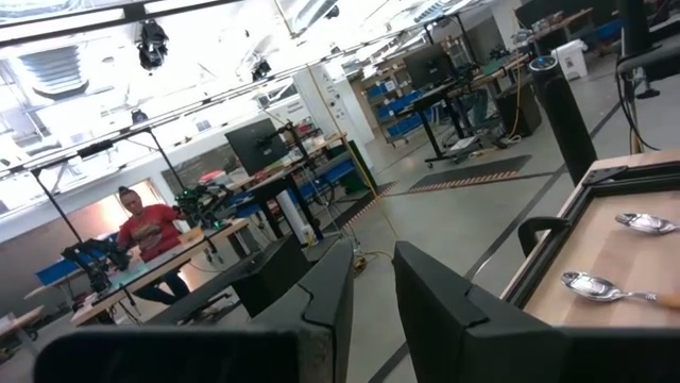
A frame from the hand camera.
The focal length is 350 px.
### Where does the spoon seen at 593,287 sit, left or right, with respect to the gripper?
Right

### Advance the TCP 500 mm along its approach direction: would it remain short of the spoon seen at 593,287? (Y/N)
N

